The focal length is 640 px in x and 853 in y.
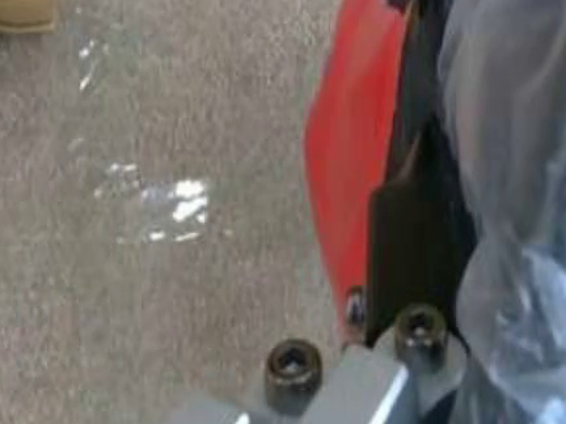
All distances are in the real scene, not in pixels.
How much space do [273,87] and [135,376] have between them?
0.153 m

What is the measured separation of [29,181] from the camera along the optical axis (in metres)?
0.369

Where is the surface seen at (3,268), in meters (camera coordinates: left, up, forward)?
(0.141, -0.021, 0.359)

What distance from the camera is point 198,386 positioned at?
380 millimetres

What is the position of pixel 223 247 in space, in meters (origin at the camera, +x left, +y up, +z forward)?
(0.033, -0.016, 0.392)

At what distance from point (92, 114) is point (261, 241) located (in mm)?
110

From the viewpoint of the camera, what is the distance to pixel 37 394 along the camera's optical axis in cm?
35.6

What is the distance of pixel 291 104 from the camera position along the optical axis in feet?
1.365

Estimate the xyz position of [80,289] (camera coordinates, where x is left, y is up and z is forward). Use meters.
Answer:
(0.106, -0.031, 0.369)

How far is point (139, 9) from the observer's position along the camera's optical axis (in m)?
0.397

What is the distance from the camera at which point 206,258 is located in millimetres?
388

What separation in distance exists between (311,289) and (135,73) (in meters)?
0.142

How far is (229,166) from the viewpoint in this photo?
1.309ft

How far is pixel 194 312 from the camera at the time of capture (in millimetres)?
383

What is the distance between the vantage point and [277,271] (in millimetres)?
399
